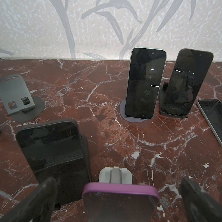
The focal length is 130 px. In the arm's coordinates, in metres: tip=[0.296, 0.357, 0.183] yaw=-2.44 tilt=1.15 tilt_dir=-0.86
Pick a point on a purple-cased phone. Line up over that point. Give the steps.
Purple-cased phone: pixel (120, 204)
Where the gripper would land: (116, 188)
Gap right in the picture ~ 0.004 m
Gap up in the picture ~ -0.010 m
Picture right, in the arm's axes = (cos(yaw), sin(yaw)) = (cos(-2.44), sin(-2.44)) = (-0.764, -0.645)
Picture up, in the arm's axes = (-sin(yaw), cos(yaw)) = (0.645, -0.764)
Move = gap right * picture right + gap up * picture up = 0.004 * (-0.764, -0.645) + (-0.010) * (0.645, -0.764) = (-0.010, 0.005) m
Goal = tip + move = (0.296, 0.357) + (-0.010, 0.005) = (0.286, 0.362) m
Distance to move = sqrt((-0.010)**2 + 0.005**2) = 0.011 m
Already lined up (within 0.02 m)? 0.011 < 0.02, so yes
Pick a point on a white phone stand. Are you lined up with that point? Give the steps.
White phone stand: pixel (115, 175)
Where the gripper would land: (116, 188)
Gap right in the picture ~ -0.005 m
Gap up in the picture ~ 0.038 m
Picture right, in the arm's axes = (cos(yaw), sin(yaw)) = (cos(-2.44), sin(-2.44)) = (-0.764, -0.645)
Picture up, in the arm's axes = (-sin(yaw), cos(yaw)) = (0.645, -0.764)
Move = gap right * picture right + gap up * picture up = -0.005 * (-0.764, -0.645) + 0.038 * (0.645, -0.764) = (0.028, -0.026) m
Goal = tip + move = (0.296, 0.357) + (0.028, -0.026) = (0.324, 0.331) m
Distance to move = sqrt(0.028**2 + (-0.026)**2) = 0.038 m
Lined up (within 0.02 m)? 0.038 >= 0.02, so no
